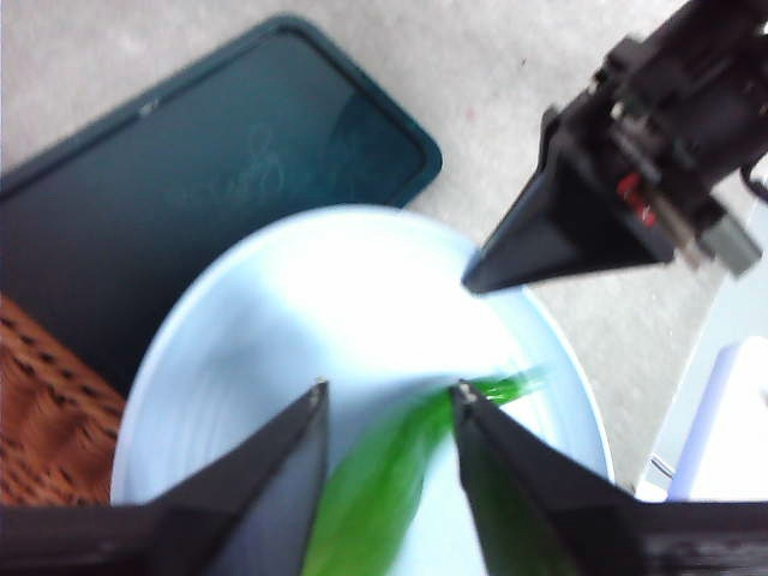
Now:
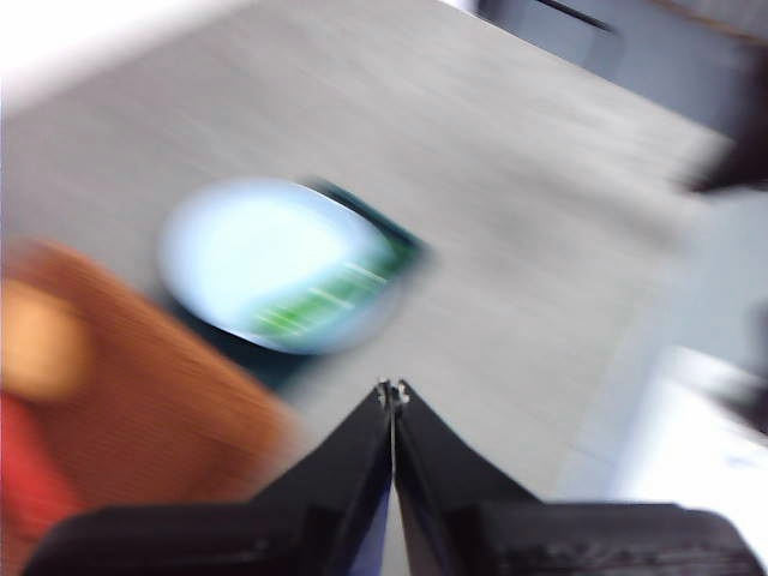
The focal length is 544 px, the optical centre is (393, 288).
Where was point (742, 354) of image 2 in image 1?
out of view
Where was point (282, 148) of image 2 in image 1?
out of view
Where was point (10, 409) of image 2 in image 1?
out of view
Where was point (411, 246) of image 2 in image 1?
[426, 152]
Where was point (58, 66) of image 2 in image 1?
out of view
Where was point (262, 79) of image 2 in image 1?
out of view
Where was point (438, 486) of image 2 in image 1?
on the gripper
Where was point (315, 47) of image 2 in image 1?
out of view
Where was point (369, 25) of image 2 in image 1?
out of view
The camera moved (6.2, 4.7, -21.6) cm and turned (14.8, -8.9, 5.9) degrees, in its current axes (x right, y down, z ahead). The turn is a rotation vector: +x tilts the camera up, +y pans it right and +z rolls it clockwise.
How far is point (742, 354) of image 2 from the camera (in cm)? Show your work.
Same point in image 1: out of view, so can't triangulate
Depth ≈ 60.1 cm
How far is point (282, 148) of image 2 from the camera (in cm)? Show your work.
Same point in image 1: out of view, so can't triangulate
Depth ≈ 69.4 cm
